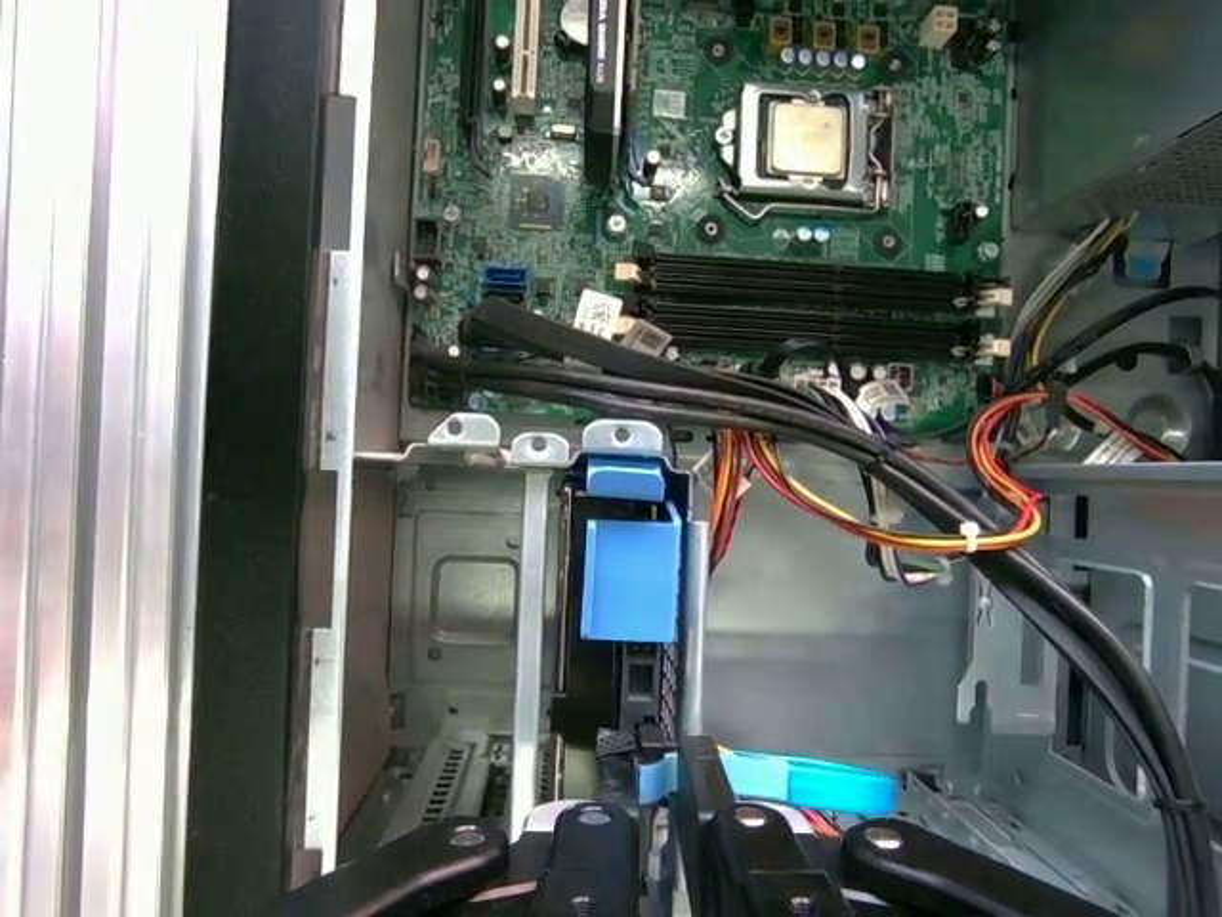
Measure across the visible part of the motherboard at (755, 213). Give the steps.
Physical span ≈ 24.7 cm
Endpoints: (415, 210), (1003, 216)
Apparent span = sqrt((1003 - 415)^2 + (216 - 210)^2) = 588 px
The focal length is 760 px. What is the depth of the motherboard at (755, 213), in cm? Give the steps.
Distance = focal length * physical span / apparent span = 760 * 24.7 / 588 = 31.9 cm
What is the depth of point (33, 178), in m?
0.312
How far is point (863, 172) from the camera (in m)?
0.310
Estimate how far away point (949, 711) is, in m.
0.331
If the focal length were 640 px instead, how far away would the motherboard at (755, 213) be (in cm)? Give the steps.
Distance = focal length * physical span / apparent span = 640 * 24.7 / 588 = 26.9 cm
